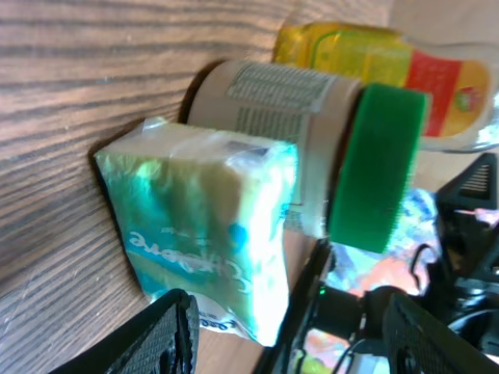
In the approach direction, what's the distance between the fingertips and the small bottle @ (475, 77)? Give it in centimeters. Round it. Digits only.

10

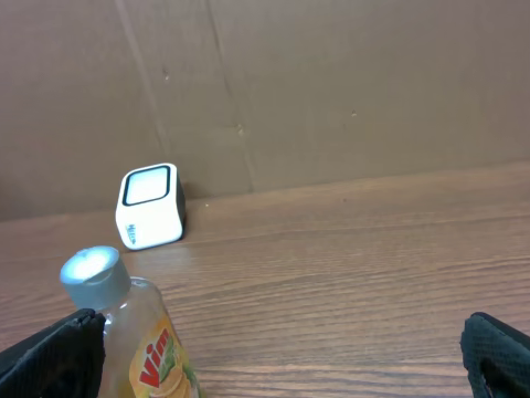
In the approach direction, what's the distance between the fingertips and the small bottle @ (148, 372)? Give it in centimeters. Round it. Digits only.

8

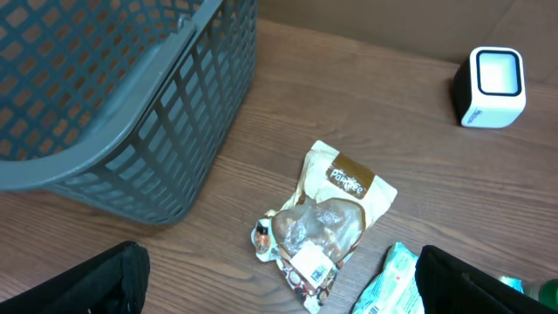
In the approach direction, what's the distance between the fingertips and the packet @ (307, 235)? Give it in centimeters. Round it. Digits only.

23

